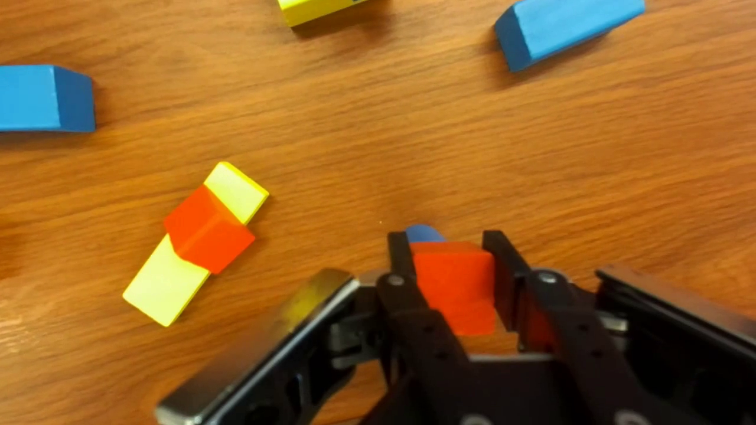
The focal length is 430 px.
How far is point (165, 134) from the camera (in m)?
0.230
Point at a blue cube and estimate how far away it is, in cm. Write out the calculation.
Location: (45, 92)
Opposite edges: (47, 65), (47, 130)
Span in the image = 130 - 65 = 65 px
Actual span ~ 3.0 cm
Distance from the camera = focal length * actual span / span in the image = 430 * 3.0 / 65 = 19.8 cm
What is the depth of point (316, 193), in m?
0.236
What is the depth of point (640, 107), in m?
0.234
